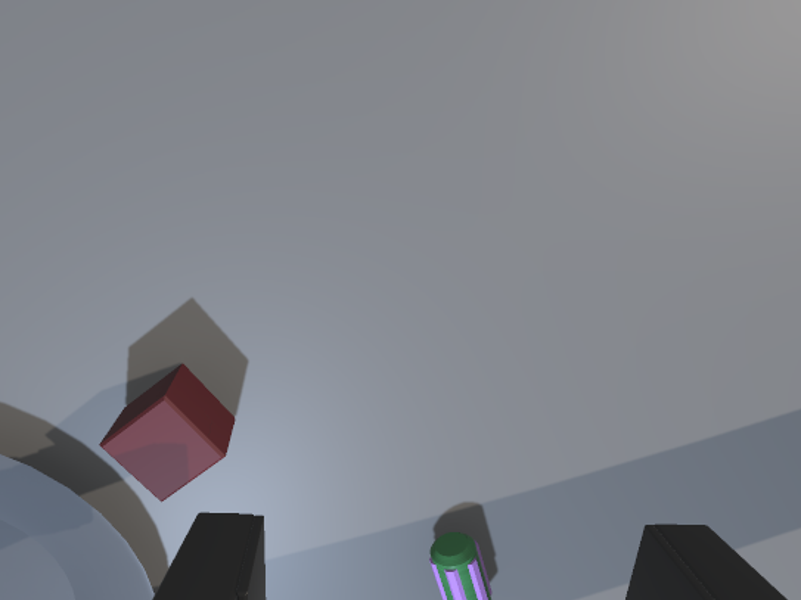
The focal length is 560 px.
To bring the tool in line with the screwdriver near (466, 591), nudge it right.
The fingertips will meet the spot at (720, 227) after a gripper-frame move of 13 cm right, 4 cm up and 14 cm forward.
In the pointing direction, the distance still to close between the jaws and the spot at (791, 428) is 15 cm.
Per the wrist feed, pointing the jaws at the screwdriver near (466, 591) needs a move down.
